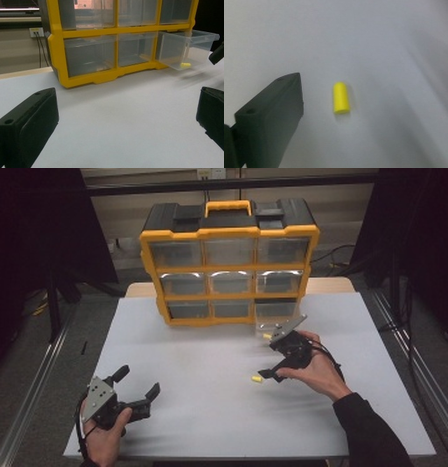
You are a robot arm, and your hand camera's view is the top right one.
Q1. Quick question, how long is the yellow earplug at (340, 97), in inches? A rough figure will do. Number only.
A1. 1

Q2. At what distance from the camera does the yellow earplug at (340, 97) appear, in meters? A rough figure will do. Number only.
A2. 0.14

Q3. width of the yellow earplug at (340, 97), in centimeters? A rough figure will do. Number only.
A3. 1

